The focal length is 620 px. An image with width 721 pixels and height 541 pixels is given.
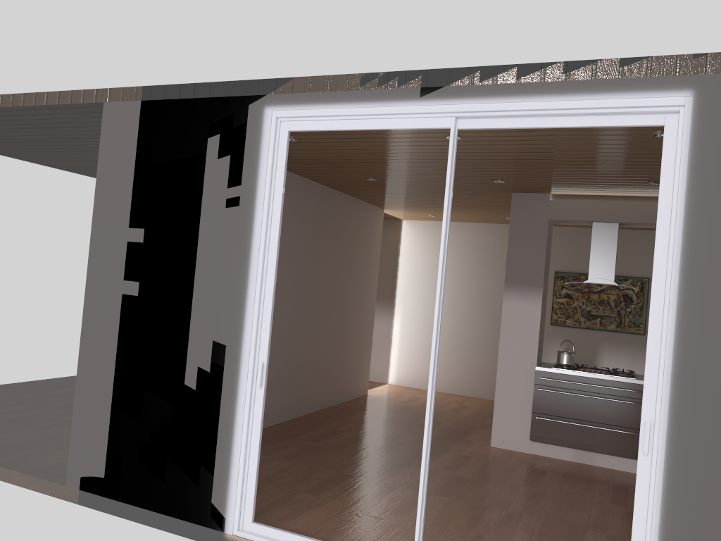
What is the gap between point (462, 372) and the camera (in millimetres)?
9733

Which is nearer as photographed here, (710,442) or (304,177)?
(710,442)

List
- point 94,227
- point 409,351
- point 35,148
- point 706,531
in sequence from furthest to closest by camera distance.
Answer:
point 409,351
point 35,148
point 94,227
point 706,531

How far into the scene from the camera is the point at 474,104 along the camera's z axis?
11.0 ft

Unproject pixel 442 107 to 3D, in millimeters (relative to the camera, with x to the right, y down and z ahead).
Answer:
(448, -890, 3408)

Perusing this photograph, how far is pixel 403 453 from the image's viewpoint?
6.01 meters

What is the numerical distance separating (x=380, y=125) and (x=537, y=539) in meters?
2.88

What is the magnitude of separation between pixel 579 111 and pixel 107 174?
10.2 feet

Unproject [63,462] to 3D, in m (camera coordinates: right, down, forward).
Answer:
(-2.31, 1.49, 4.85)

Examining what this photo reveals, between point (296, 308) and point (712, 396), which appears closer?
point (712, 396)

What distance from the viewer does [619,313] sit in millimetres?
8863

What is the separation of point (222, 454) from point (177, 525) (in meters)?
0.59

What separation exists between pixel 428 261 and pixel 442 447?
13.7ft

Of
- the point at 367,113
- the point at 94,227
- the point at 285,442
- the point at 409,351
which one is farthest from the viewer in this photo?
the point at 409,351

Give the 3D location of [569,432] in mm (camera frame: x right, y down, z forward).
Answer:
(2081, 1617, 6223)

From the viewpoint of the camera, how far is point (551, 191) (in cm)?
640

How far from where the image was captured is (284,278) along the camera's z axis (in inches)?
262

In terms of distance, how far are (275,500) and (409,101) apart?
2885 millimetres

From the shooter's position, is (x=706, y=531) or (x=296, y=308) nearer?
(x=706, y=531)

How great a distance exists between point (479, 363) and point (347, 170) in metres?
4.64

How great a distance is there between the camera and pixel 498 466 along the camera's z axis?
584 cm

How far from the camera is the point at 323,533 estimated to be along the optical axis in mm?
3932

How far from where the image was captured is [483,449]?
21.1ft
